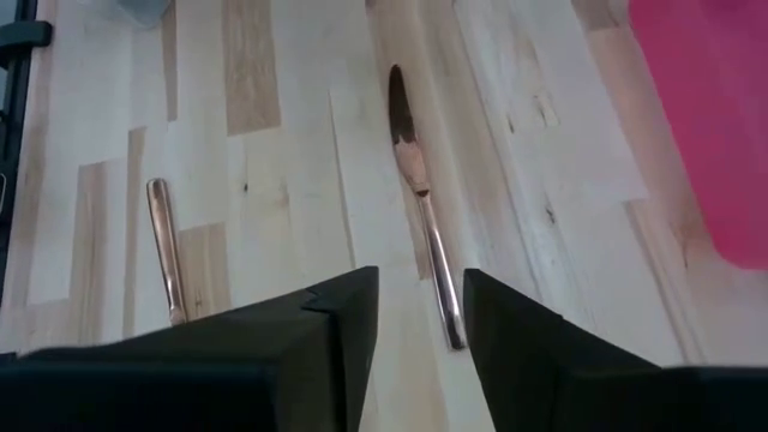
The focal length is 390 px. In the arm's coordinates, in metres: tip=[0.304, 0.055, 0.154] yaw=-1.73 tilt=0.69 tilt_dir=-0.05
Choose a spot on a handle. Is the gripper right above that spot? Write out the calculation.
Handle: pixel (441, 270)
Going straight down, the gripper lands at: (420, 323)
Gap right in the image ≈ 0.016 m
Gap up in the image ≈ 0.036 m
Image right, in the arm's axes = (cos(yaw), sin(yaw)) = (cos(-1.73), sin(-1.73)) = (-0.159, -0.987)
Image up, in the arm's axes = (-sin(yaw), cos(yaw)) = (0.987, -0.159)
Move = gap right * image right + gap up * image up = 0.016 * (-0.159, -0.987) + 0.036 * (0.987, -0.159) = (0.033, -0.022) m
New position = tip + move = (0.304, 0.055) + (0.033, -0.022) = (0.337, 0.033) m
Length of the move = sqrt(0.033^2 + (-0.022)^2) = 0.040 m
Lined up (within 0.02 m)? 0.040 >= 0.02, so no
